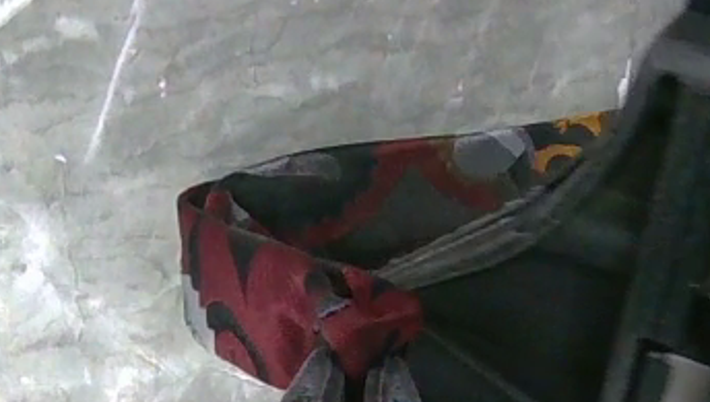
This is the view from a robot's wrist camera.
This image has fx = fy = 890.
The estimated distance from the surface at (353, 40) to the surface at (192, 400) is 10 centimeters.
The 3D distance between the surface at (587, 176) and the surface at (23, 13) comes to 14 centimeters.
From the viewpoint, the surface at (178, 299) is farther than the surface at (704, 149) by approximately 10 centimeters.
